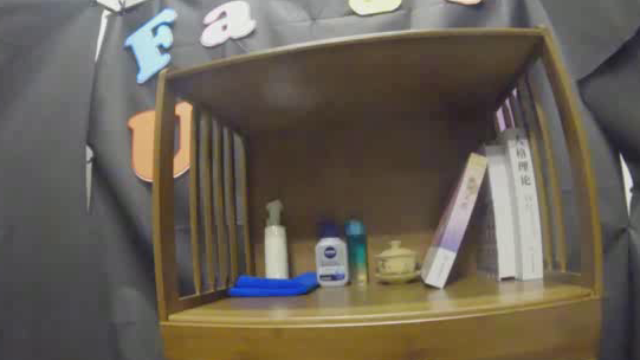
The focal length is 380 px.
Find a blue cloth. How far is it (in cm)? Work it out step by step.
Pixel: (251, 288)
Opposite edges: (229, 288), (317, 283)
Apparent span = √((317 − 229)² + (288 − 283)²) = 88 px
Actual span ≈ 15.3 cm
Depth = focal length × actual span / apparent span = 380 × 15.3 / 88 = 66.1 cm
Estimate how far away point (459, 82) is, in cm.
57.7
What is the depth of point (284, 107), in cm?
66.8
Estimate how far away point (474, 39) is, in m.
0.44
